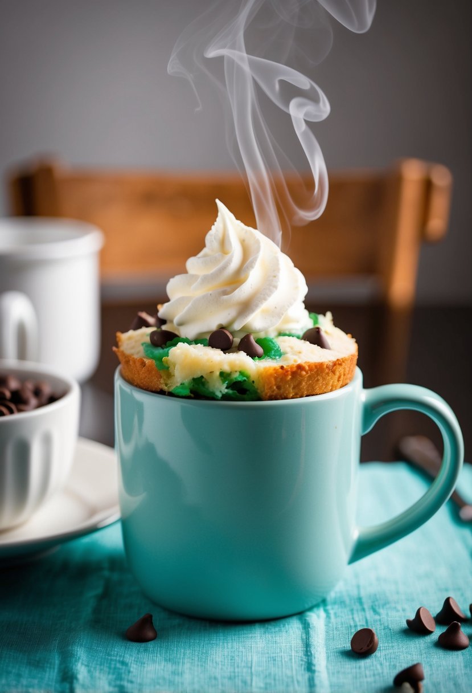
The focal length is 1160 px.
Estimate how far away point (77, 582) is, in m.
0.463
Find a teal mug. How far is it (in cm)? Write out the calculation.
Pixel: (259, 493)
Edges: (123, 524), (461, 452)
Apparent size = sqrt((461 - 123)^2 + (524 - 452)^2) = 346 px
Real size ≈ 12.8 cm
Distance from the camera = focal length * real size / apparent size = 1160 * 12.8 / 346 = 42.9 cm
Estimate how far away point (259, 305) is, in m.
0.438
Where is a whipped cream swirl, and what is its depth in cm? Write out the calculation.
Pixel: (237, 285)
Edges: (167, 289), (306, 284)
Apparent size = sqrt((306 - 167)^2 + (289 - 284)^2) = 139 px
Real size ≈ 5.4 cm
Distance from the camera = focal length * real size / apparent size = 1160 * 5.4 / 139 = 45.1 cm
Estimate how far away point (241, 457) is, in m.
0.417
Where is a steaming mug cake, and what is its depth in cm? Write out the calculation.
Pixel: (236, 327)
Edges: (118, 333), (350, 335)
Apparent size = sqrt((350 - 118)^2 + (335 - 333)^2) = 232 px
Real size ≈ 8.8 cm
Distance from the camera = focal length * real size / apparent size = 1160 * 8.8 / 232 = 44.0 cm
